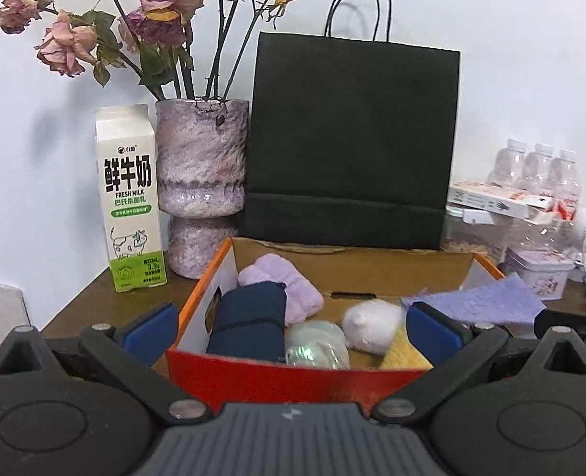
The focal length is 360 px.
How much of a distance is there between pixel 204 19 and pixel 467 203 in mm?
472

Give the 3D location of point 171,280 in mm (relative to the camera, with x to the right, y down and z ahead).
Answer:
(-168, 59, 471)

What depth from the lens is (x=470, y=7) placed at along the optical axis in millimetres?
429

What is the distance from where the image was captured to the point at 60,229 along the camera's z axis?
0.592 m

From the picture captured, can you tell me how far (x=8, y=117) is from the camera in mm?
517

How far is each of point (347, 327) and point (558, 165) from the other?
0.490 m

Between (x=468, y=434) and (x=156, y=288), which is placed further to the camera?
(x=156, y=288)

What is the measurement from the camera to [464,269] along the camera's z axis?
43.9cm

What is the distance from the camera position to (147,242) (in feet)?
1.404

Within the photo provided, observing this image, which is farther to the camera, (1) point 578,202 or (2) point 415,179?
(1) point 578,202

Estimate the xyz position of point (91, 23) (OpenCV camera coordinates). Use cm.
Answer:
(-22.7, -23.5, 29.7)

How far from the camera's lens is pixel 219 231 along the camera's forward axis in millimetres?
464

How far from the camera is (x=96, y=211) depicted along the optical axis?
0.575 m

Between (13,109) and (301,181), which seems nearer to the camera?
(301,181)

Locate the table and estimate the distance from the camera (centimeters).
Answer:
[113,300], 40.6 centimeters

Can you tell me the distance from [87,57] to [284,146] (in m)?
0.255

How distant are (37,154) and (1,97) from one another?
165mm

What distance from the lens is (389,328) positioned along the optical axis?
1.029ft

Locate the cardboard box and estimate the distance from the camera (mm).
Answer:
(295, 374), 228 mm
